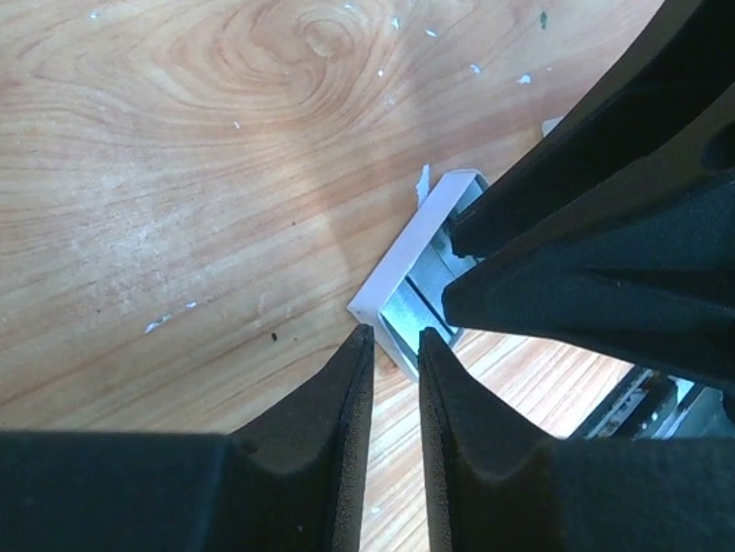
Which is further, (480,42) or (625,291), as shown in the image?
(480,42)

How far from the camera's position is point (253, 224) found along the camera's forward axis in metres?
0.145

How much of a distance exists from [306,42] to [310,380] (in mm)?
90

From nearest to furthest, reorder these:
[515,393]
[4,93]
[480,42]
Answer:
1. [4,93]
2. [480,42]
3. [515,393]

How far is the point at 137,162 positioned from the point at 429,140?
0.087m

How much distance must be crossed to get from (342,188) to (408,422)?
0.240ft

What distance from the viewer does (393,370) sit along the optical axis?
0.175 meters

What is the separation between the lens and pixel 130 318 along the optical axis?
0.129m

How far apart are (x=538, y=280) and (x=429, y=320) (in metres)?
0.042

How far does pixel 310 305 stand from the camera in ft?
0.514

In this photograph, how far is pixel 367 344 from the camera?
0.133 meters

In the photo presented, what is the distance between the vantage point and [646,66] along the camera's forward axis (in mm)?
124

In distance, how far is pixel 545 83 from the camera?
8.40 inches

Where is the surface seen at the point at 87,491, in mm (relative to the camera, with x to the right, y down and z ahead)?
(-15, 12, 33)

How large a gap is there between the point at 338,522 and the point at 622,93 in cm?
10.9

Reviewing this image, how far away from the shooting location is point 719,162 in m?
0.097

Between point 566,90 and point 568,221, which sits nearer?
point 568,221

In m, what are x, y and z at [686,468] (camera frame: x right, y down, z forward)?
(0.018, 0.011, 0.033)

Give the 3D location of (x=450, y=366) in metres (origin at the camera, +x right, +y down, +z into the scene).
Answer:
(0.016, 0.017, 0.115)

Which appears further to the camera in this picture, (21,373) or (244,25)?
(244,25)

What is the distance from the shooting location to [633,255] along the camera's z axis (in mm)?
124

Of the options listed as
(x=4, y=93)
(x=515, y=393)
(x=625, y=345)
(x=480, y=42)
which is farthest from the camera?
(x=515, y=393)

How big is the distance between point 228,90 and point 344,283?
0.188 feet
